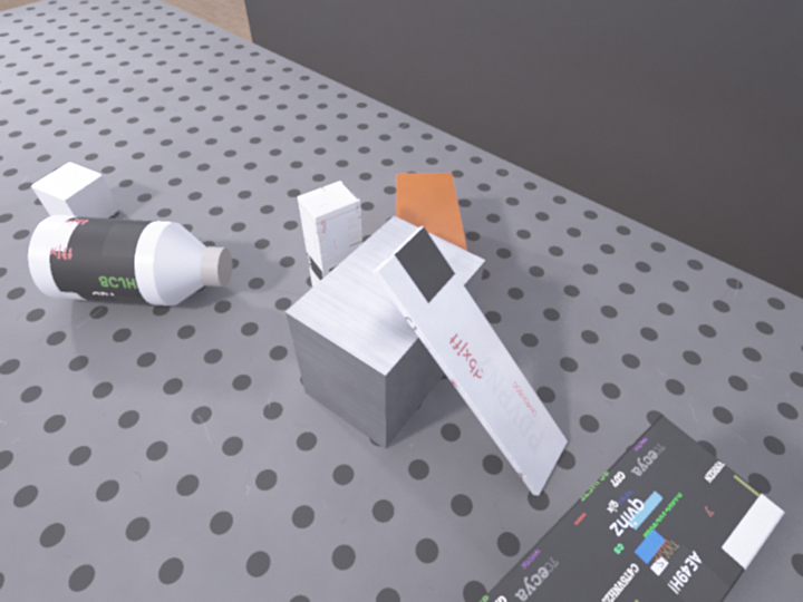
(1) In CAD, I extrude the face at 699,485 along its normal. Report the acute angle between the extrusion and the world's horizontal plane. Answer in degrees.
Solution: 90°
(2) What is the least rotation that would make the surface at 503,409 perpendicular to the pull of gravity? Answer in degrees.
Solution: 45°
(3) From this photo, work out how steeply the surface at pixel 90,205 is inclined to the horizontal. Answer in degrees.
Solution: 90°
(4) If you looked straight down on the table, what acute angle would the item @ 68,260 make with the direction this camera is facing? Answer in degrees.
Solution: 88°
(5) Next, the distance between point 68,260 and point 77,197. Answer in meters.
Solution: 0.104 m
